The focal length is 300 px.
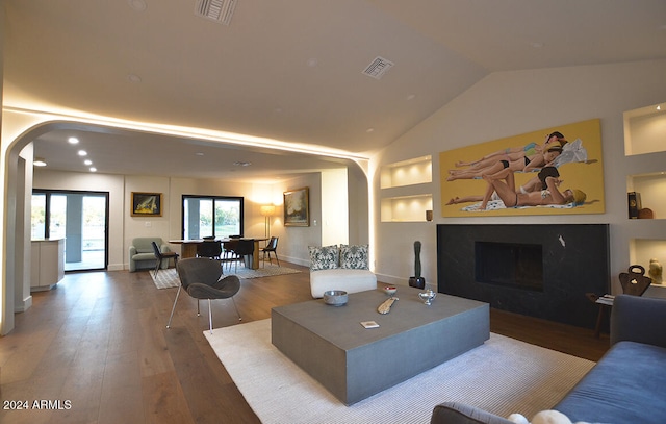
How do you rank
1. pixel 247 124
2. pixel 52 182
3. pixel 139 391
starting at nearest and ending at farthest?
pixel 139 391, pixel 247 124, pixel 52 182

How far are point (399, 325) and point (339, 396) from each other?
2.24ft

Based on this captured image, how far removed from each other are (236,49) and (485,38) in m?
2.50

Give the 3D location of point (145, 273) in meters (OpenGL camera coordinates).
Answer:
(-4.61, -1.51, -7.34)

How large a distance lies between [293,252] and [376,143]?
4.77 m

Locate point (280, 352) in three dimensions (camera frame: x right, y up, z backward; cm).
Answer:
(-48, -128, -272)

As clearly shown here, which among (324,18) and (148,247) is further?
(148,247)

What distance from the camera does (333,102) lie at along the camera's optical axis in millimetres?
4098

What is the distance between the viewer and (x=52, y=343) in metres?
3.02

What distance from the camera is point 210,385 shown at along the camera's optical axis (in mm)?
2207

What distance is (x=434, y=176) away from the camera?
493 centimetres

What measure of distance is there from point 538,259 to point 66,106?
6157 millimetres

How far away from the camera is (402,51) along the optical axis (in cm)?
327

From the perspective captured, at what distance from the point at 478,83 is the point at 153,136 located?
4.75m

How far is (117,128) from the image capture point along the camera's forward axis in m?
3.99

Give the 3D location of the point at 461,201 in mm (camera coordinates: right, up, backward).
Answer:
(1928, 156, -4488)

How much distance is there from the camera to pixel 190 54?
2887 mm

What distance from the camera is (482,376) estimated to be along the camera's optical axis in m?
2.27

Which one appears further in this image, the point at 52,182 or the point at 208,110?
the point at 52,182

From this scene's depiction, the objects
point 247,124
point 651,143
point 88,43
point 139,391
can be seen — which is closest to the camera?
point 139,391

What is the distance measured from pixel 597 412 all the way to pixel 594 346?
7.18 feet

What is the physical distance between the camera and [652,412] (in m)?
1.20

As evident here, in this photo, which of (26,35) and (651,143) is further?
(651,143)
